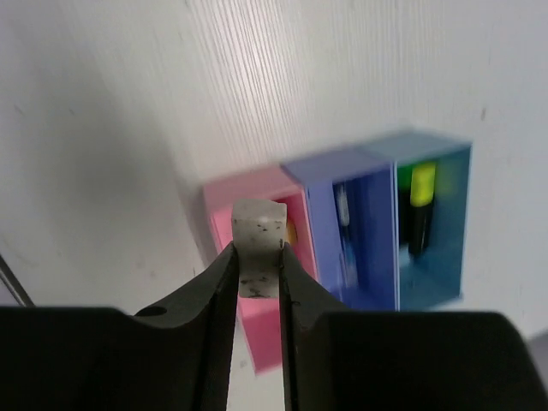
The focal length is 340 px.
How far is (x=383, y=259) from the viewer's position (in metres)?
0.320

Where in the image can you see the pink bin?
(217,216)

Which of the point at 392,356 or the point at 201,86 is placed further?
the point at 201,86

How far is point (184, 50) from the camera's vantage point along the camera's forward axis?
260mm

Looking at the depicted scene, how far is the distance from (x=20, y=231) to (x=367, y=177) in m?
0.303

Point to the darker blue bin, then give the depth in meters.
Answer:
[330,163], 0.290 meters

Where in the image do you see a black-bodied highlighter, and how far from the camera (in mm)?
[419, 205], 331 mm

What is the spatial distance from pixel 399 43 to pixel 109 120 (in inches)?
10.23

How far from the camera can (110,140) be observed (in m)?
0.271

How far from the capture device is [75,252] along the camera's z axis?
0.297 meters

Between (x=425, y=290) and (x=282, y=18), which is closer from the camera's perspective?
(x=282, y=18)

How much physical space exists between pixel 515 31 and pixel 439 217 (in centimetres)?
19.5

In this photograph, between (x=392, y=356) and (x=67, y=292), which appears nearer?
(x=392, y=356)

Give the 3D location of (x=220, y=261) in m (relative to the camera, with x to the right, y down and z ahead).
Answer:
(-0.019, 0.018, 0.116)

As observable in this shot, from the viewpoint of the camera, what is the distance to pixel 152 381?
34 mm

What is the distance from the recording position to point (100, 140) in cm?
26.9

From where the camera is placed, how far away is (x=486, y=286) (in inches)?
17.87

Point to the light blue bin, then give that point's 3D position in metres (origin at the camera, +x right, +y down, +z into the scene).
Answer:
[432, 142], at (0.140, -0.060, 0.293)

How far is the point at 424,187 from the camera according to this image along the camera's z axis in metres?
0.321

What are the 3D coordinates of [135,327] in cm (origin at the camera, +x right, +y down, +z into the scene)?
(-1.4, 1.2, 3.3)

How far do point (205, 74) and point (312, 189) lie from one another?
141mm
